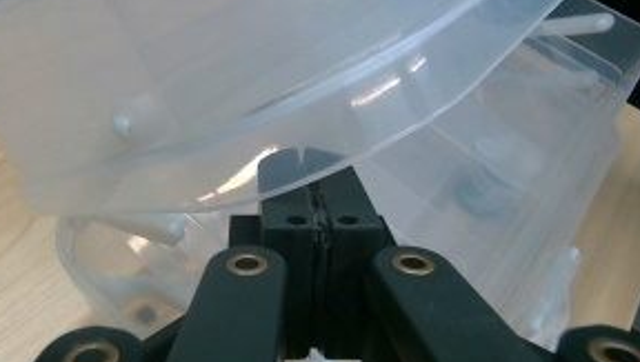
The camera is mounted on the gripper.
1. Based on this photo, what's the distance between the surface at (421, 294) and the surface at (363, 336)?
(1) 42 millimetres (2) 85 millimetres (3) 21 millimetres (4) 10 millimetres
3
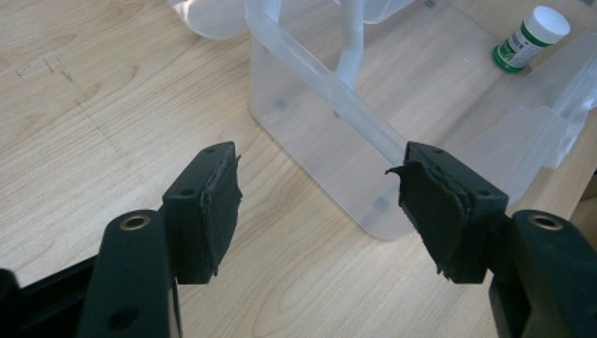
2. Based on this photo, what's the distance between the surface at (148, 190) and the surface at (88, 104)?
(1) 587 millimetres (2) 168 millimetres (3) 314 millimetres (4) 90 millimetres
4
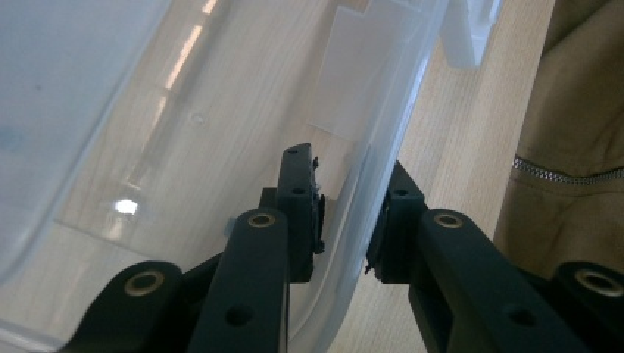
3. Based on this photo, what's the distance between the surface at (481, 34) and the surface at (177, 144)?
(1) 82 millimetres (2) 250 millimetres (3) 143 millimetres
3
